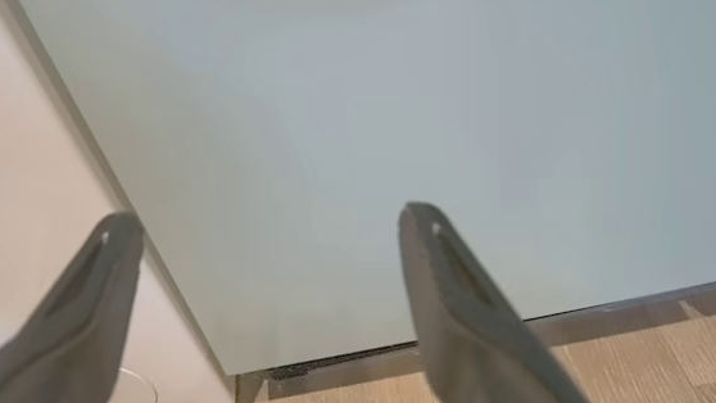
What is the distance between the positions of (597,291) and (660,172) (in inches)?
4.87

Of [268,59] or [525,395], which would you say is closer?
[525,395]

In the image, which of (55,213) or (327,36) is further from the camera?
(55,213)

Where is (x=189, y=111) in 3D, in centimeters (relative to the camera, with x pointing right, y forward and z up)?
(-9.4, 33.9, 5.0)

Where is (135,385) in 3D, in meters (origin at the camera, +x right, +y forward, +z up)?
(-0.191, 0.527, -0.159)

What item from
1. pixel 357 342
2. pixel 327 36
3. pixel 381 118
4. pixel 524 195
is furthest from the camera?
pixel 357 342

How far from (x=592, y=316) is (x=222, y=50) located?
1.512ft

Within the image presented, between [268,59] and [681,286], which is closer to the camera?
[268,59]

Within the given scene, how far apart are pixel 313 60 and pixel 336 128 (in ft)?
0.16

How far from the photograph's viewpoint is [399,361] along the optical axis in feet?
2.02

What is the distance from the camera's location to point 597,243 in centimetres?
47.9

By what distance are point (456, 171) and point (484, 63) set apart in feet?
0.26

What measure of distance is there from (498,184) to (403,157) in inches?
2.79

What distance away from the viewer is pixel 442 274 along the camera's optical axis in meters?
0.09

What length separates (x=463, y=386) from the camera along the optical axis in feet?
0.28

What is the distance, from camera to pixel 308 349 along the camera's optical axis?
0.52m

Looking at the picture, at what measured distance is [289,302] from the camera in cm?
47.3

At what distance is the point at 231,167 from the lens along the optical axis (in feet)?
1.22

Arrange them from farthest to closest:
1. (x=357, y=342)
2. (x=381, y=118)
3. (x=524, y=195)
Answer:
(x=357, y=342)
(x=524, y=195)
(x=381, y=118)

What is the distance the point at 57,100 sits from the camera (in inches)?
12.79

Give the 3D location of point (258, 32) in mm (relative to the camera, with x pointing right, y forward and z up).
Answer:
(-51, 313, 86)

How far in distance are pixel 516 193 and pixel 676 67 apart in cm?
11.9

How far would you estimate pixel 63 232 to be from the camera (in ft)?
1.27
